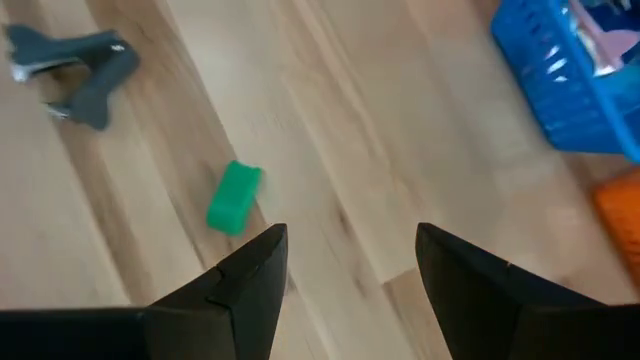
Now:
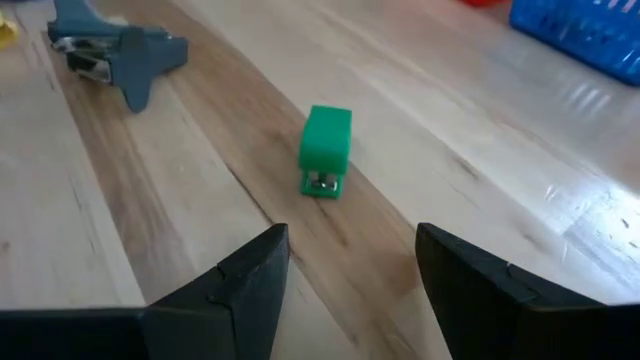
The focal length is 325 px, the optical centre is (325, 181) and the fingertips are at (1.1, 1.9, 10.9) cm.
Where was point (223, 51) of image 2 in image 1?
[174, 52]
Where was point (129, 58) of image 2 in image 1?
[85, 96]
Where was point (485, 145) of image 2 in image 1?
[372, 201]
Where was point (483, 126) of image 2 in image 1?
[381, 180]
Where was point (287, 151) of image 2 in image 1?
[214, 185]
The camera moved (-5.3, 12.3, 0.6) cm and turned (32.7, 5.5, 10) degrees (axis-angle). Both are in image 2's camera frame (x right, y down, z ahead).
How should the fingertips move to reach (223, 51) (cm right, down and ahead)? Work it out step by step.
In image 1: (174, 52)
Lens distortion: small
Without the rotation = (174, 52) rotated by (-32.7, -5.5, -10) degrees = (135, 274)
Shift in y = 274 - 51 = 223 px
Pixels from centre = 274 - 181 = 93 px
Depth = (focal length * move down - pixels from centre * move ahead) / shift = (325 * 12.3 - 93 * 0.6) / 223 = (3997.5 - 55.8) / 223 = 3941.7 / 223 = 17.7 cm
Right of the camera = (x - centre x) * depth / focal length = (223 - 325) * 17.7 / 325 = -5.6 cm
Down from the camera = (y - centre y) * depth / focal length = (51 - 181) * 17.7 / 325 = -7.1 cm
Offset = (right, down, depth) - fingertips = (-5.6, -7.1, 17.7) - (1.1, 1.9, 10.9) = (-6.7, -9.0, 6.8) cm
Between the fingers? no
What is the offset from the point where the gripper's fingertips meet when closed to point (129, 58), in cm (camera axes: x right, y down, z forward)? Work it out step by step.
In image 1: (85, 96)
Lens distortion: small
Without the rotation = (85, 96) rotated by (-32.7, -5.5, -10) degrees = (21, 341)
Shift in y = 341 - 58 = 283 px
Pixels from centre = 341 - 181 = 160 px
Depth = (focal length * move down - pixels from centre * move ahead) / shift = (325 * 12.3 - 160 * 0.6) / 283 = (3997.5 - 96) / 283 = 3901.5 / 283 = 13.8 cm
Right of the camera = (x - centre x) * depth / focal length = (129 - 325) * 13.8 / 325 = -8.3 cm
Down from the camera = (y - centre y) * depth / focal length = (58 - 181) * 13.8 / 325 = -5.2 cm
Offset = (right, down, depth) - fingertips = (-8.3, -5.2, 13.8) - (1.1, 1.9, 10.9) = (-9.4, -7.1, 2.9) cm
Between the fingers? no
